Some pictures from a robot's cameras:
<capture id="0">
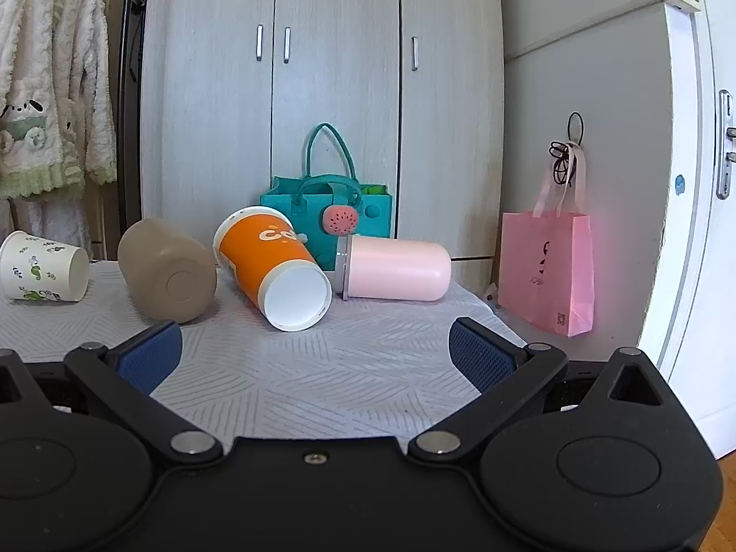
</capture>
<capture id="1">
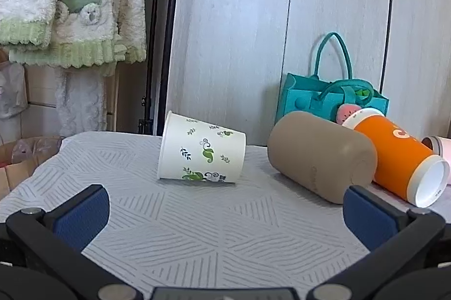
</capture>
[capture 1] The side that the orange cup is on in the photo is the right.
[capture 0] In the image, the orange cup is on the left.
